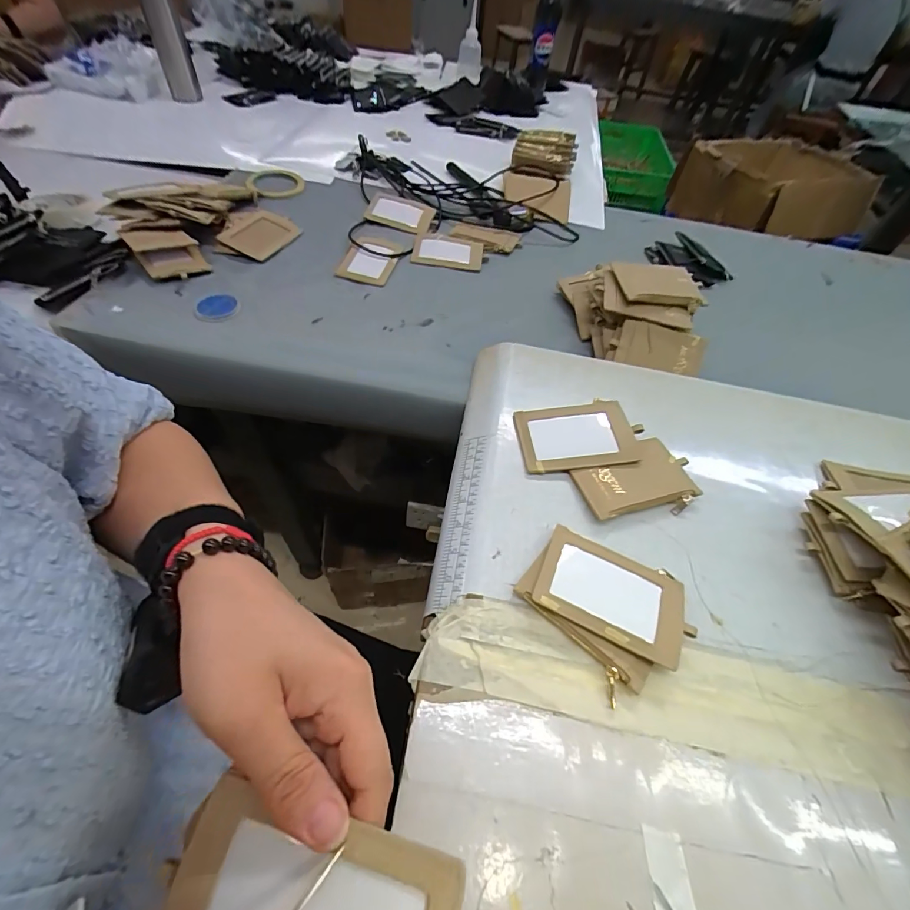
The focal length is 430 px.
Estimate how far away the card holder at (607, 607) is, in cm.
33.3
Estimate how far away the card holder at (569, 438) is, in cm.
42.6
